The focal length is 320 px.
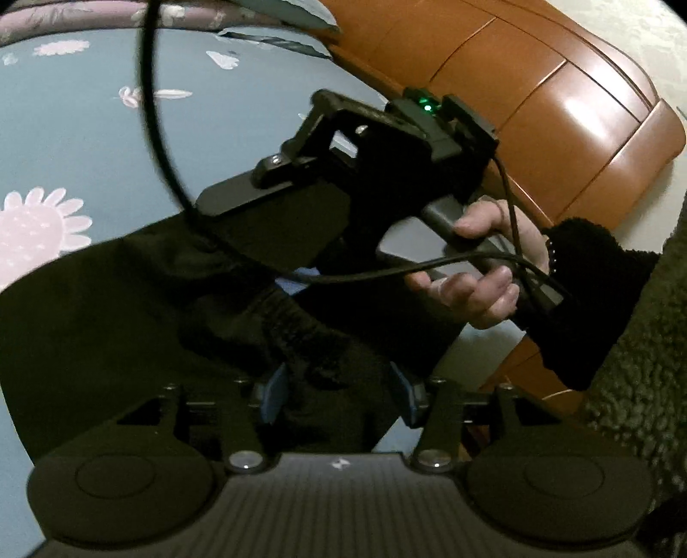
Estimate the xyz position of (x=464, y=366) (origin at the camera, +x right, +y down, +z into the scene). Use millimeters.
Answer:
(126, 76, 300)

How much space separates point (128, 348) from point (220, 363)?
0.057 metres

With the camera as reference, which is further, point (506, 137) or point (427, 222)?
point (506, 137)

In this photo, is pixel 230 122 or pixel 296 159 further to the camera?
pixel 230 122

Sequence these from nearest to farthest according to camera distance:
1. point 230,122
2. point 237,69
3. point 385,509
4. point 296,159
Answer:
1. point 385,509
2. point 296,159
3. point 230,122
4. point 237,69

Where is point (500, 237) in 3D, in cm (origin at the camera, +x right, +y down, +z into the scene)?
(10.2, -3.4, 18.4)

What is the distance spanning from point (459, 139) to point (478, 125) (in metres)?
0.018

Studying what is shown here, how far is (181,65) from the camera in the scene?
0.430 meters

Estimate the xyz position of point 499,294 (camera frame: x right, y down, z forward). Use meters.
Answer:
(0.090, 0.002, 0.166)

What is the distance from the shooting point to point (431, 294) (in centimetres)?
18.4

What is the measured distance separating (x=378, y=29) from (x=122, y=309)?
3.698 ft

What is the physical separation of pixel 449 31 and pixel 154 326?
1.026 meters

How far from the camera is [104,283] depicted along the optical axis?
0.157 metres

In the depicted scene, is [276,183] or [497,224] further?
[497,224]

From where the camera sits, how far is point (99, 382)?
0.134 m

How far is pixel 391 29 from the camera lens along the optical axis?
777 millimetres

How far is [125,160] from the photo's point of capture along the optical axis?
0.800ft

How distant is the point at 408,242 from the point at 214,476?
0.532 feet

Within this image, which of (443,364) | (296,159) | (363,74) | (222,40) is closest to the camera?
(296,159)

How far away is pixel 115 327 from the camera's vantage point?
0.506 feet

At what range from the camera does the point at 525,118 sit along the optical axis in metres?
0.610

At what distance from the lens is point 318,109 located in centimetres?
11.6

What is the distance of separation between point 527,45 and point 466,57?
0.613 feet
